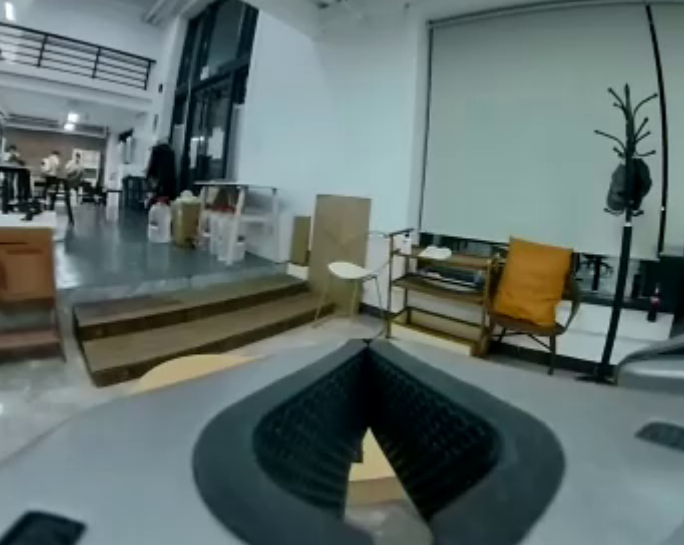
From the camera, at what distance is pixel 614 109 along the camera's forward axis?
4.446 ft

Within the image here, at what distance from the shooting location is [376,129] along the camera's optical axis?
2.341 m

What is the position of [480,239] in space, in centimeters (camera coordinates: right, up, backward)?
(104.4, 21.8, -215.3)

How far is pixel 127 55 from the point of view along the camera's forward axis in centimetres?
359.8

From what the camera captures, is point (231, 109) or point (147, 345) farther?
point (231, 109)

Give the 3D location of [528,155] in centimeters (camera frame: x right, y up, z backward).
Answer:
(133.6, 78.2, -180.5)

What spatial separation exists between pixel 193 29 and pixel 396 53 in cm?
365.7

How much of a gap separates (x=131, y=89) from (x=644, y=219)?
6605mm

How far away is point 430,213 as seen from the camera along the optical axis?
2376 millimetres

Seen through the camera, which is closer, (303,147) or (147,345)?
(147,345)

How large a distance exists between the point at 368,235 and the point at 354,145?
821 mm

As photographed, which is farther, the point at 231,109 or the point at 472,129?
the point at 231,109

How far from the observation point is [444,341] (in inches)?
77.61

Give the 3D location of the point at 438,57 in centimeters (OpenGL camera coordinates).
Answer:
(81.6, 179.9, -204.5)

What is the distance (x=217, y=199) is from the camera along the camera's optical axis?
134.63 inches

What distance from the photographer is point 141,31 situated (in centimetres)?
360.6

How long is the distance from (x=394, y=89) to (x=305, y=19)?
4.201 ft

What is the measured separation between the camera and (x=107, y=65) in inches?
137.58

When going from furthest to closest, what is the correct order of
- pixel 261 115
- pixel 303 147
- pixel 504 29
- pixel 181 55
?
1. pixel 181 55
2. pixel 261 115
3. pixel 303 147
4. pixel 504 29

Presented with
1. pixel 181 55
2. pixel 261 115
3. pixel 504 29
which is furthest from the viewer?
pixel 181 55

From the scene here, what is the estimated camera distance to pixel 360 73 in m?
2.335

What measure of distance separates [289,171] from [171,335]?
1996mm

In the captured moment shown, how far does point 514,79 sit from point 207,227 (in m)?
3.290
